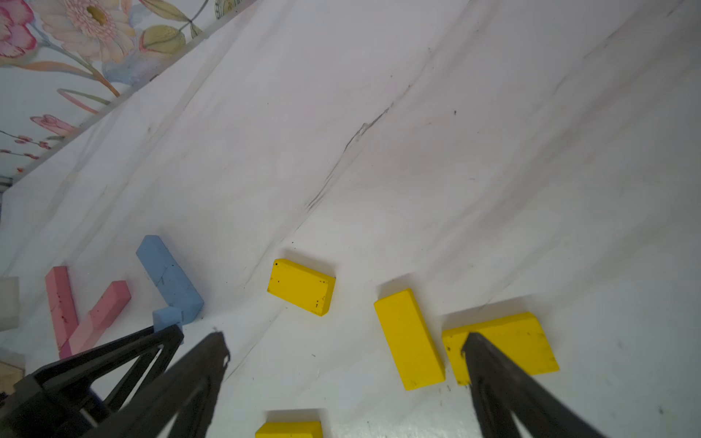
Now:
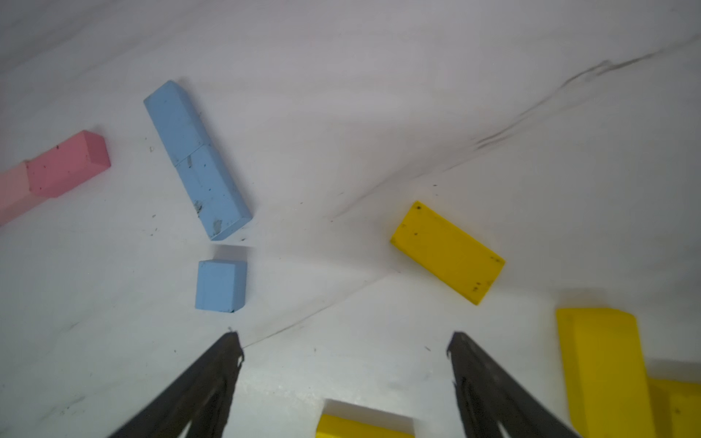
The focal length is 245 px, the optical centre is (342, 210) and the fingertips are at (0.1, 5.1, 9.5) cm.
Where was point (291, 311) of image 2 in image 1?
[235, 357]
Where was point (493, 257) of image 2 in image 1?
[321, 280]
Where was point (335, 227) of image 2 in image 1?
[246, 291]
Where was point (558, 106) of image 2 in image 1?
[346, 163]
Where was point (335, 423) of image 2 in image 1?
[273, 426]
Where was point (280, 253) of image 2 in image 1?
[222, 320]
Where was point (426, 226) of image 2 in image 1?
[282, 274]
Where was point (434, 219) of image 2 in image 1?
[285, 267]
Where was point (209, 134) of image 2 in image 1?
[174, 257]
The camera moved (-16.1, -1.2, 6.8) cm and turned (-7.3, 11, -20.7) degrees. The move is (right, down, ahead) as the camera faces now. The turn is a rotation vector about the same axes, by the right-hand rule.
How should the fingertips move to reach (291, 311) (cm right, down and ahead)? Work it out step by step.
In image 1: (235, 357)
Lens distortion: small
With the camera's turn undone = (235, 357) rotated by (7.3, -11, 20.7) degrees = (137, 276)
Shift in x = 137 - 291 = -154 px
Pixels from centre = 137 - 342 = -205 px
Depth = (focal length * move right - pixels from centre * move ahead) / shift = (245 * (-16.1) - (-205) * 6.8) / (-154) = (-3944.5 - (-1394)) / (-154) = -2550.5 / (-154) = 16.6 cm
Right of the camera ~ -3.5 cm
Down from the camera ~ 6.4 cm
Offset = (right, down, depth) - fingertips = (-3.5, 6.4, 16.6) - (0.1, 5.1, 9.5) = (-3.6, 1.3, 7.1) cm
Between the fingers? no
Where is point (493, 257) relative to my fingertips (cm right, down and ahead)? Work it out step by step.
In image 1: (321, 280)
Lens distortion: small
With the camera's turn undone = (321, 280) rotated by (7.3, -11, 20.7) degrees = (256, 230)
Shift in x = 256 - 493 = -237 px
Pixels from centre = 256 - 342 = -86 px
Depth = (focal length * move right - pixels from centre * move ahead) / shift = (245 * (-16.1) - (-86) * 6.8) / (-237) = (-3944.5 - (-584.8)) / (-237) = -3359.7 / (-237) = 14.2 cm
Right of the camera = (x - centre x) * depth / focal length = (493 - 342) * 14.2 / 245 = 8.8 cm
Down from the camera = (y - centre y) * depth / focal length = (257 - 210) * 14.2 / 245 = 2.7 cm
Offset = (right, down, depth) - fingertips = (8.8, 2.7, 14.2) - (0.1, 5.1, 9.5) = (8.7, -2.4, 4.7) cm
Between the fingers? no
